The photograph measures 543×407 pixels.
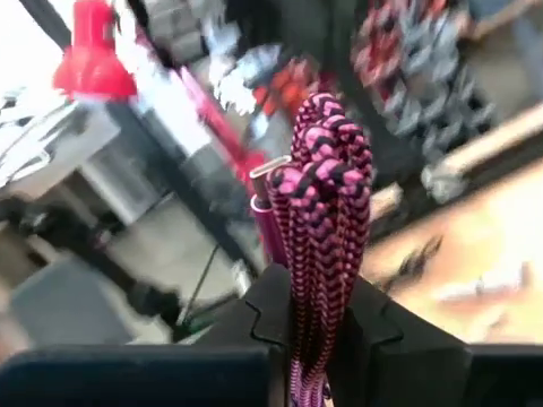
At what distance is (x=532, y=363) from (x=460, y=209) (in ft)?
2.24

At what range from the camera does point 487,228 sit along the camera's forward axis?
1.859 feet

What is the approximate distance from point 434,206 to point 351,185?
67.6 cm

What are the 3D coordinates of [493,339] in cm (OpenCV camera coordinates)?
(24.6, 15.1, 40.7)

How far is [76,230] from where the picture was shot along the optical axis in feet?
2.38

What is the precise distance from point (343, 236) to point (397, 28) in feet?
7.70

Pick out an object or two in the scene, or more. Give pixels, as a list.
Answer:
- metal connector (269, 175)

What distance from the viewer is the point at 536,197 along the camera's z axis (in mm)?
558

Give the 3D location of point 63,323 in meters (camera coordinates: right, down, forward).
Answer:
(-0.789, 0.457, 1.364)

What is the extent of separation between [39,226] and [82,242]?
3.46 inches

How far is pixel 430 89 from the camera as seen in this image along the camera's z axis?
216.6cm

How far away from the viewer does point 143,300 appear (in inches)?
31.39

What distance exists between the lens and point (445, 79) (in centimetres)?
210.7

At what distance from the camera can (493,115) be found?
2132mm

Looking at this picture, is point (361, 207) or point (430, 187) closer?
point (361, 207)

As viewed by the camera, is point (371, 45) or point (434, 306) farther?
point (371, 45)

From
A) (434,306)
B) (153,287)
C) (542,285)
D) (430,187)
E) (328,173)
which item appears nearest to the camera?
(328,173)

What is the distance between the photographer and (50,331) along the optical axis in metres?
1.37
